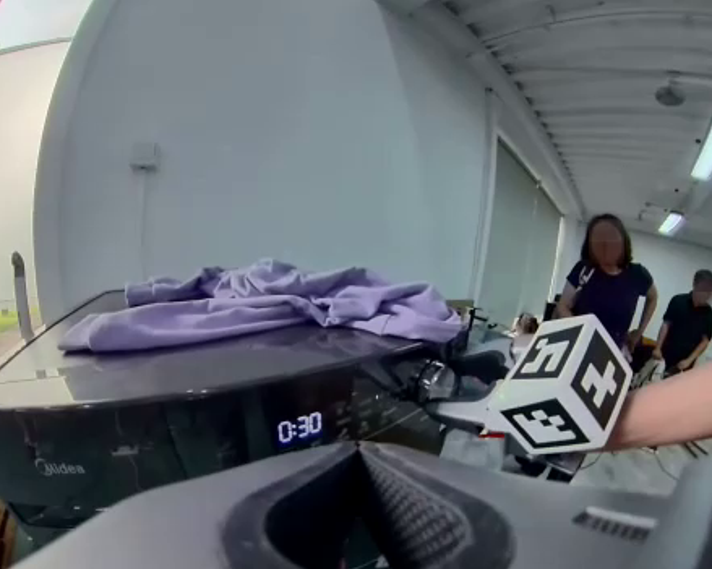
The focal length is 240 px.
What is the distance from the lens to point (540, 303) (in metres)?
3.562

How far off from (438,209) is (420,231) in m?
0.201

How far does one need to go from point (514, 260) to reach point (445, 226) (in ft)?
5.228

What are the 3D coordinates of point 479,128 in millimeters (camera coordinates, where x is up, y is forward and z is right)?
(1152, 1551, 868)

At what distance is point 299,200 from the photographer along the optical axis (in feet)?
3.054

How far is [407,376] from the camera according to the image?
10.17 inches

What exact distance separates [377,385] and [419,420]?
11.1 cm

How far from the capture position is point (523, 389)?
0.138 m

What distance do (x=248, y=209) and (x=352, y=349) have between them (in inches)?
30.63

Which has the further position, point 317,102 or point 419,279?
point 419,279

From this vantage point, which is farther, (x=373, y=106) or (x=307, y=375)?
(x=373, y=106)

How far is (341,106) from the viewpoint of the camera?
0.955 meters

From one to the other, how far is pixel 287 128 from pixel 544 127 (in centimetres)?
283.5

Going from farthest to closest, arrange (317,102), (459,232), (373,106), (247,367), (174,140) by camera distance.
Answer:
(459,232) → (373,106) → (317,102) → (174,140) → (247,367)

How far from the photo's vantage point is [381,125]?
1.083 metres

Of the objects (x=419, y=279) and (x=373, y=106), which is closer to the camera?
(x=373, y=106)

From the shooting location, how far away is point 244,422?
0.154 m

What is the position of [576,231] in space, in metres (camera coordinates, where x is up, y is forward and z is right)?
(1.169, 3.720, 4.132)

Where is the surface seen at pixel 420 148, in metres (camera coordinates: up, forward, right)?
(0.743, 1.245, 0.341)

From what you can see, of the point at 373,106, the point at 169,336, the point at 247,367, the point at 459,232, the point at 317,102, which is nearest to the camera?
the point at 247,367

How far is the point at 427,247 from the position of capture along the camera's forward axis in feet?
4.564

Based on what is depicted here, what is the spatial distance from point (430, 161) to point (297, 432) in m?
1.466

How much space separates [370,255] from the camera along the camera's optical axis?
116.4 cm
